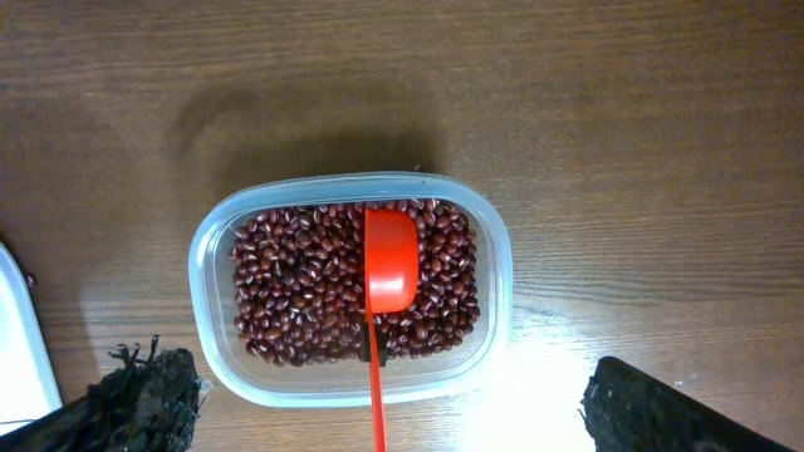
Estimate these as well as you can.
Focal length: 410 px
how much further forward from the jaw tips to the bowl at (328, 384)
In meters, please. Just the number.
0.097
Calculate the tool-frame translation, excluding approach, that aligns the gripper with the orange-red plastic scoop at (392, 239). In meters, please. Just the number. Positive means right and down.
(-0.004, 0.022)
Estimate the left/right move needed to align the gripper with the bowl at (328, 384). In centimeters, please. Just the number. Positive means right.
-3.9
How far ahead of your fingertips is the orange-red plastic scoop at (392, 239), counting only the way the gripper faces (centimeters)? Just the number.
11.5
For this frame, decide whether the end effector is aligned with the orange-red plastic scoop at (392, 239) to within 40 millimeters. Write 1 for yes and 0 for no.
1
